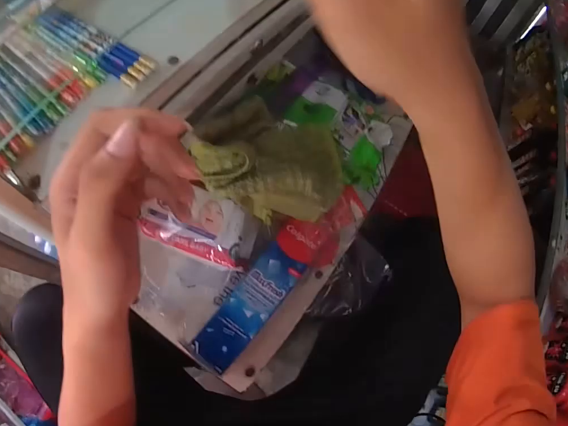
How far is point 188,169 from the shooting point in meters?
0.171

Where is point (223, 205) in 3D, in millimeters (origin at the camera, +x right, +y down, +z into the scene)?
(-74, -9, 420)

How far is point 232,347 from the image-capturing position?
1.198 feet

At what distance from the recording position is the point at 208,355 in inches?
14.03

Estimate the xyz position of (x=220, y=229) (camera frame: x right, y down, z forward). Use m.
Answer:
(-0.076, 0.020, 0.415)

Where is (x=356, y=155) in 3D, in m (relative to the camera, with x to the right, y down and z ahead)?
(0.105, -0.080, 0.486)

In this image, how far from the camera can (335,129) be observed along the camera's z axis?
0.469 metres

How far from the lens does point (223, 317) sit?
0.372 m

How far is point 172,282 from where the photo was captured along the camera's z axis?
409mm

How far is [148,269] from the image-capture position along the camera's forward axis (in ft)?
1.323

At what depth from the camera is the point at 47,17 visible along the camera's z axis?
0.259 meters

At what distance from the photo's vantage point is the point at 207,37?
30.1 centimetres
